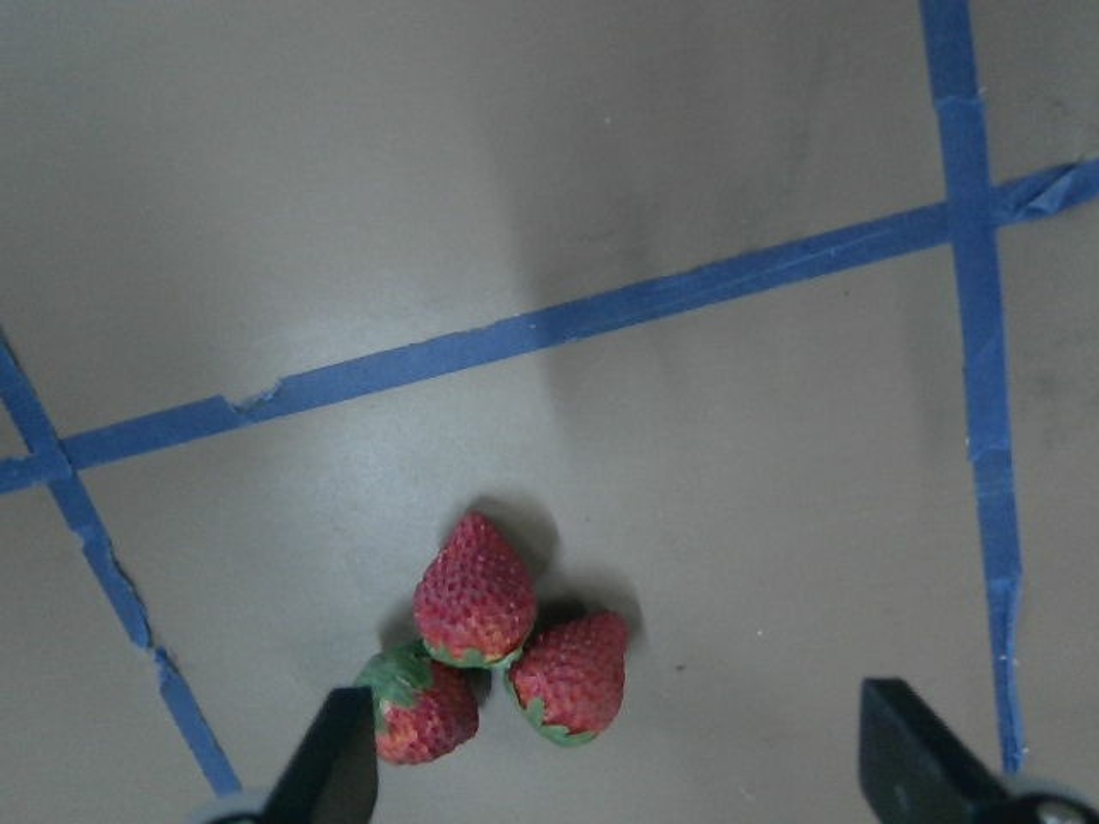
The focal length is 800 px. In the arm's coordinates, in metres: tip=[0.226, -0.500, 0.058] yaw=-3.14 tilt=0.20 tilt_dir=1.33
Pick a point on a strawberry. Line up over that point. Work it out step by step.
Strawberry: at (474, 608)
Where the gripper would land: (608, 554)
Gap right in the picture ≈ -0.034 m
Gap up in the picture ≈ -0.001 m
Picture right, in the arm's axes = (cos(yaw), sin(yaw)) = (cos(-3.14), sin(-3.14)) = (-1.000, -0.002)
Picture up, in the arm's axes = (-sin(yaw), cos(yaw)) = (0.002, -1.000)
Move = gap right · picture right + gap up · picture up = -0.034 · (-1.000, -0.002) + (-0.001) · (0.002, -1.000) = (0.034, 0.001) m
Goal = tip + move = (0.226, -0.500) + (0.034, 0.001) = (0.260, -0.499) m
Length of the move = √(0.034² + 0.001²) = 0.034 m
Lined up to begin with (within 0.02 m)? 0.034 ≥ 0.02, so no
